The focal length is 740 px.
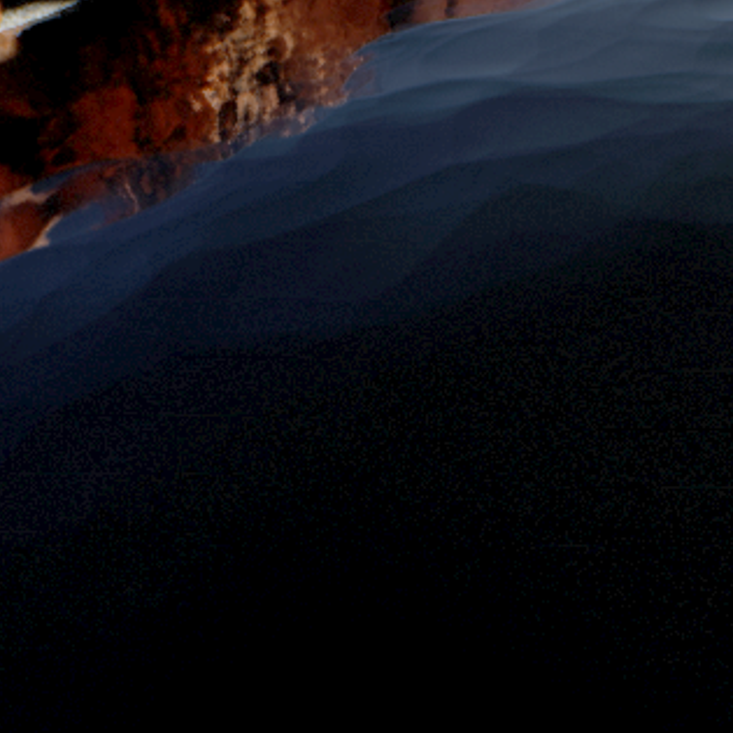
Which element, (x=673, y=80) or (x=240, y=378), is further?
(x=673, y=80)

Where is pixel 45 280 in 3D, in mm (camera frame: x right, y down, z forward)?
(-6483, -1714, 15154)

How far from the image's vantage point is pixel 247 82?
2279cm

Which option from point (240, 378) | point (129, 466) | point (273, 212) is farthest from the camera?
point (273, 212)

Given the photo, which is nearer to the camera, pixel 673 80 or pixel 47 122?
pixel 673 80

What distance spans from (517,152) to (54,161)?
1270 cm

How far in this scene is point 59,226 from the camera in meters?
17.1

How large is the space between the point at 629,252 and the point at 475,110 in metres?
7.28

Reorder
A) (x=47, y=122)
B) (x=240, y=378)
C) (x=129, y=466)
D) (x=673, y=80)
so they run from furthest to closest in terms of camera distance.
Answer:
(x=47, y=122) → (x=673, y=80) → (x=240, y=378) → (x=129, y=466)

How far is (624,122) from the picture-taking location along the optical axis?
51.2 ft

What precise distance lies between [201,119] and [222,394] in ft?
41.0

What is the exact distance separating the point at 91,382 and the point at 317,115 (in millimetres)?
10501

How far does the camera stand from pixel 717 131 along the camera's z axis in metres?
14.5

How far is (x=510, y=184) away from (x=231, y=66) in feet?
45.1

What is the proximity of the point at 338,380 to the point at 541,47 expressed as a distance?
537 inches

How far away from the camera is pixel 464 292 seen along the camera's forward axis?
39.2ft

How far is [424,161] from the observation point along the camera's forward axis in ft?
52.7

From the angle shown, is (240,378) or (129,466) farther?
(240,378)

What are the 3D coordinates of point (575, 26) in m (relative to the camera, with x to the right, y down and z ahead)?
(5.73, -9.27, 20.88)

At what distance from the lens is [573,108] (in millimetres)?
16662

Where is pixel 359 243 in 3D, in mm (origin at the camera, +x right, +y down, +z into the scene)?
(-136, -2257, 13889)

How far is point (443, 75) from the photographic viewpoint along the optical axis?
19.9 metres

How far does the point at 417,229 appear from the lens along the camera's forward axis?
13.9 m
